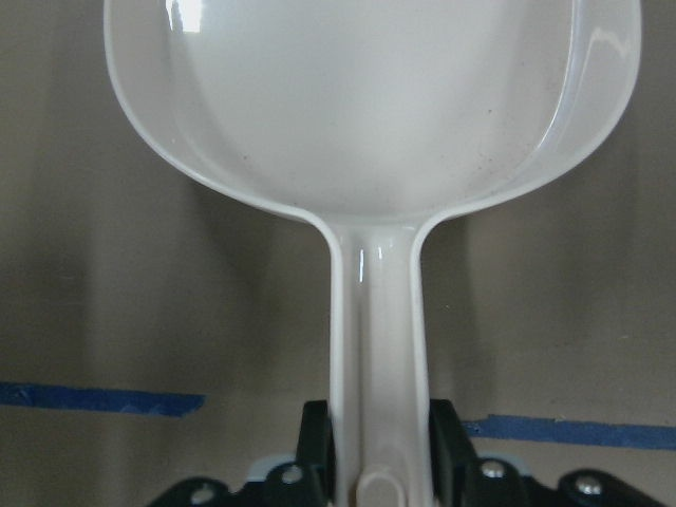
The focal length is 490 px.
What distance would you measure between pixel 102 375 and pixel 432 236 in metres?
0.158

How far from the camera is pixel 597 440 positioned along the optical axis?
20.6cm

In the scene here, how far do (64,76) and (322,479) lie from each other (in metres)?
0.226

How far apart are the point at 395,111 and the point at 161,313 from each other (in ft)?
0.464

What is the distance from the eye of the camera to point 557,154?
199 mm

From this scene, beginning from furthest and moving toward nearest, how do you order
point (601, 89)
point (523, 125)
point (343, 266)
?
point (523, 125)
point (601, 89)
point (343, 266)

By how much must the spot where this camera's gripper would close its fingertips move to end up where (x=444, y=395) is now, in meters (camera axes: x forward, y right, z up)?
(0.050, 0.033, -0.003)

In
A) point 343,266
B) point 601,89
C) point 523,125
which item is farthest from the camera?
point 523,125

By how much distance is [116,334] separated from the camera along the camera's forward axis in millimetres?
218

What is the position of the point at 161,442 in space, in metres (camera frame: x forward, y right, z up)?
(0.210, -0.077, -0.081)

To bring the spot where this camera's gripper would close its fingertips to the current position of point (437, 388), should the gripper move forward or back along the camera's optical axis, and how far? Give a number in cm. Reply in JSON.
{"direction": "forward", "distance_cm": 5.1}

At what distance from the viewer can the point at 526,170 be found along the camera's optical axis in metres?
0.210

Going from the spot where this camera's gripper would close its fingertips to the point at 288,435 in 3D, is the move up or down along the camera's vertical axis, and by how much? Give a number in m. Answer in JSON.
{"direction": "down", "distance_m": 0.020}

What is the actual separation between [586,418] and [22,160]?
0.281 m

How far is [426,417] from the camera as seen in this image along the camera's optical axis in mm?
143

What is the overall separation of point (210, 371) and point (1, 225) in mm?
120

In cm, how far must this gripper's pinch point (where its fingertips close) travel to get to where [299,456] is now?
4.4

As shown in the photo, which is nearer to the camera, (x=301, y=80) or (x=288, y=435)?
(x=288, y=435)

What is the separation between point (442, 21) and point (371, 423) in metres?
0.186

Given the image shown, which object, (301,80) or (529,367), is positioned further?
(301,80)

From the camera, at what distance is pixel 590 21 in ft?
0.698

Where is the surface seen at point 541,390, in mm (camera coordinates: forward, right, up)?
(210, 86, -58)

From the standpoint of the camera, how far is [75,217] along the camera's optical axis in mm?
227

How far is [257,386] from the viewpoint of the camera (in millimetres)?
213

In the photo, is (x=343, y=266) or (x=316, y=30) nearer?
(x=343, y=266)

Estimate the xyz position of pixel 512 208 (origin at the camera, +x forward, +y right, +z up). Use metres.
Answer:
(0.222, 0.078, 0.020)

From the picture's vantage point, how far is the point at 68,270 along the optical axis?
223 mm
